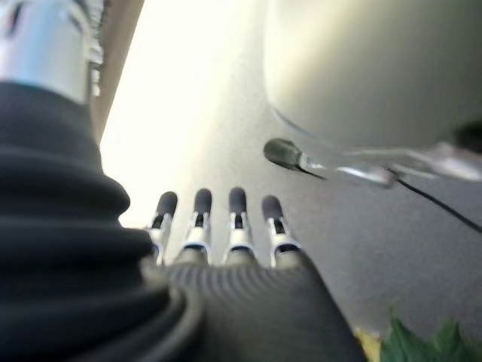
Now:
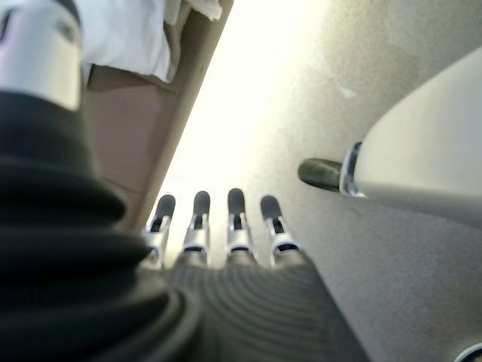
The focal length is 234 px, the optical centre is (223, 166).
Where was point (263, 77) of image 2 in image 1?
[165, 131]
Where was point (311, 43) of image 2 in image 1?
[199, 106]
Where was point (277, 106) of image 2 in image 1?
[179, 155]
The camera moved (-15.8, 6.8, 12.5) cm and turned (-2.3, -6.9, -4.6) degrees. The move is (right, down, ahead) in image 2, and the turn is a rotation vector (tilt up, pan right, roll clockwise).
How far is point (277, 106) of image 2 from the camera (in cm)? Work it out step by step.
Same point in image 1: (179, 155)
Lens distortion: small
Corrected for the turn = (179, 155) rotated by (2.3, 6.9, 4.6) degrees = (209, 143)
Parallax in x = 209 - 277 = -68 px
Pixels from centre = 209 - 223 = -14 px
Depth = (focal length * move right - pixels from centre * move ahead) / parallax = (234 * (-15.8) - (-14) * 12.5) / (-68) = (-3697.2 - (-175)) / (-68) = -3522.2 / (-68) = 51.8 cm
